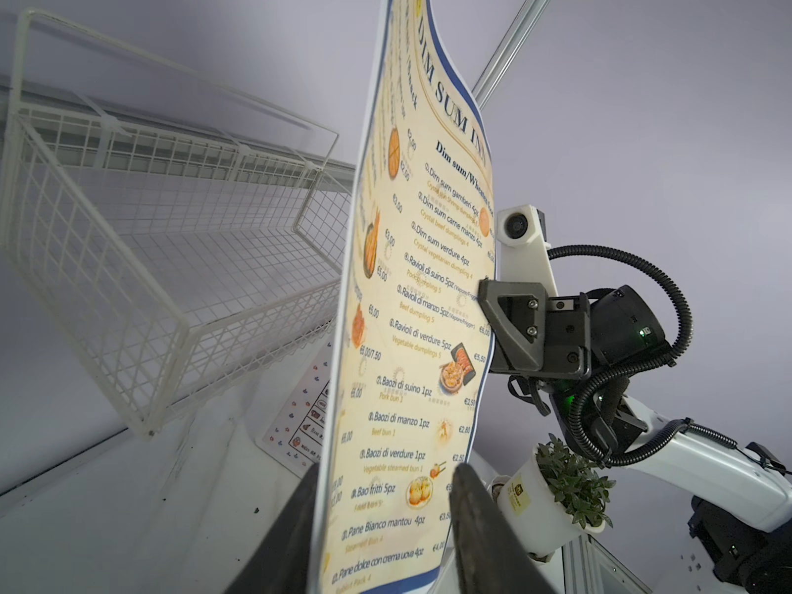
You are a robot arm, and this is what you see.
Q: Euclidean distance, fingertips → the curled menu?
A: Roughly 8.7 cm.
